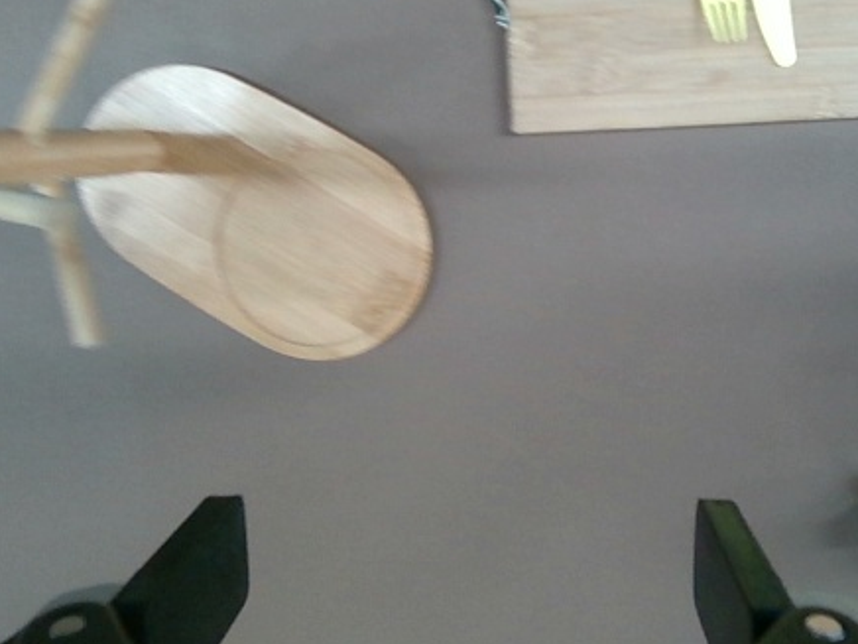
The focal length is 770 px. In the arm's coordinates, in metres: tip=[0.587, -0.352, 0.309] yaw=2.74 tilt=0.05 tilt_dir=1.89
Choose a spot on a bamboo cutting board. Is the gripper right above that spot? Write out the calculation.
Bamboo cutting board: at (611, 48)
Spot straight below the gripper: (486, 292)
Offset right in the picture ≈ 0.076 m
Offset up in the picture ≈ 0.144 m
Picture right, in the arm's axes = (cos(yaw), sin(yaw)) = (cos(2.74), sin(2.74)) = (-0.920, 0.391)
Picture up, in the arm's axes = (-sin(yaw), cos(yaw)) = (-0.391, -0.920)
Move = offset right · picture right + offset up · picture up = 0.076 · (-0.920, 0.391) + 0.144 · (-0.391, -0.920) = (-0.126, -0.103) m
New position = tip + move = (0.587, -0.352) + (-0.126, -0.103) = (0.461, -0.455) m
Distance to move = √((-0.126)² + (-0.103)²) = 0.163 m
Lined up (within 0.02 m)? 0.163 ≥ 0.02, so no
